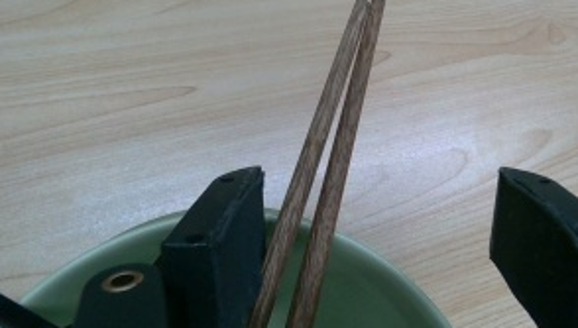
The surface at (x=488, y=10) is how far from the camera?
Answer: 23.5 cm
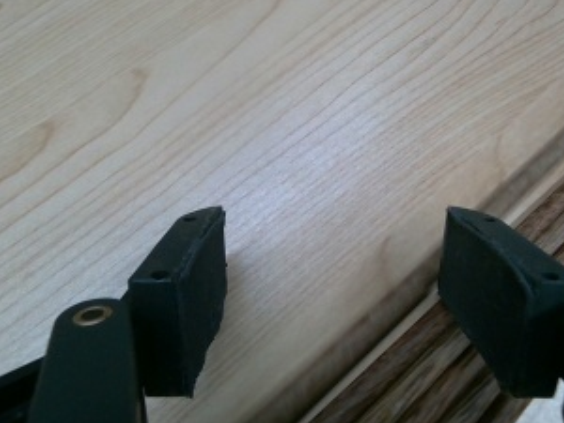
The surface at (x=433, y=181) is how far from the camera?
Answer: 12.2 cm
